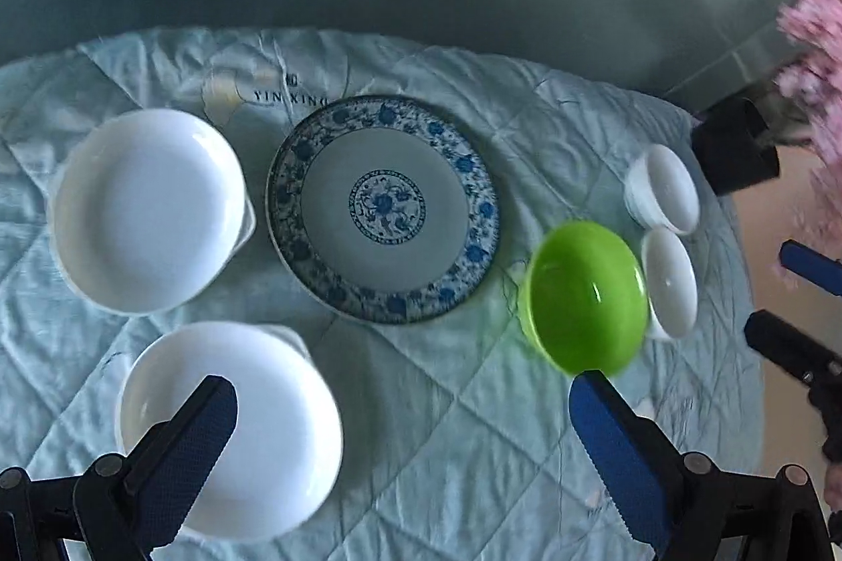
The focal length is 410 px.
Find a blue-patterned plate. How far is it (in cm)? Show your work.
Location: (380, 196)
Edge pixels: (298, 125), (468, 295)
Apparent size = √((468 - 298)² + (295 - 125)²) = 240 px
Actual size ≈ 20.4 cm
Distance from the camera = focal length · actual size / apparent size = 410 · 20.4 / 240 = 34.9 cm
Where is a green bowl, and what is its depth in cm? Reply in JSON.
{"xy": [581, 301], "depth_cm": 39.3}
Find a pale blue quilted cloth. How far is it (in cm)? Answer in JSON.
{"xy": [466, 531], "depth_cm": 31.5}
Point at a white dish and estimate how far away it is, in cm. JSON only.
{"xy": [150, 208], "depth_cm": 27.9}
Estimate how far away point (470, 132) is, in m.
0.38
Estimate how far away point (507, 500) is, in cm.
33.3
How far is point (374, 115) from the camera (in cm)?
34.5
